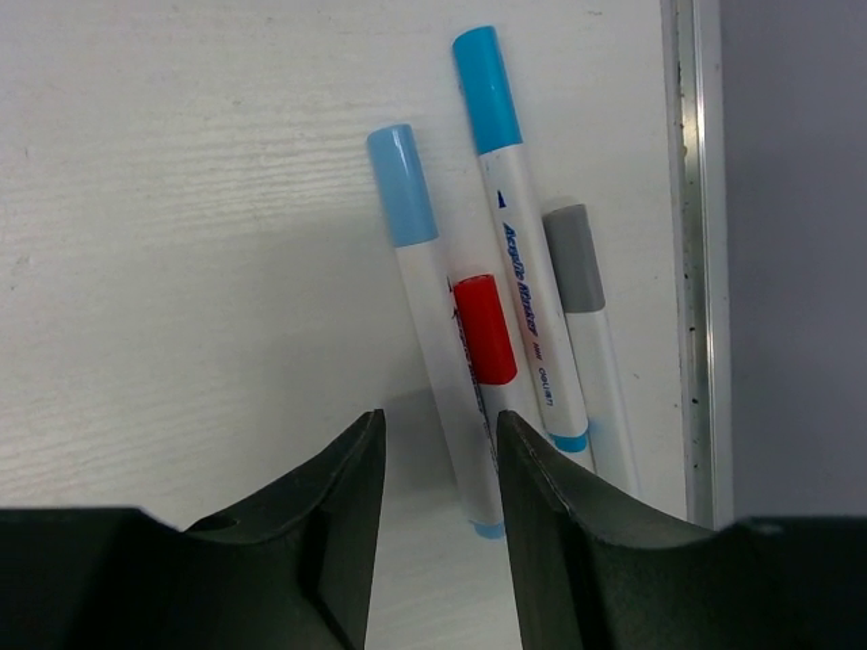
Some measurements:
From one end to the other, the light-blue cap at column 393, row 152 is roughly 0.03 m.
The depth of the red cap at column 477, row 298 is 0.15 m.
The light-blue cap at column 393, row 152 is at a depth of 0.14 m.
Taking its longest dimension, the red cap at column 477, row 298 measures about 0.03 m.
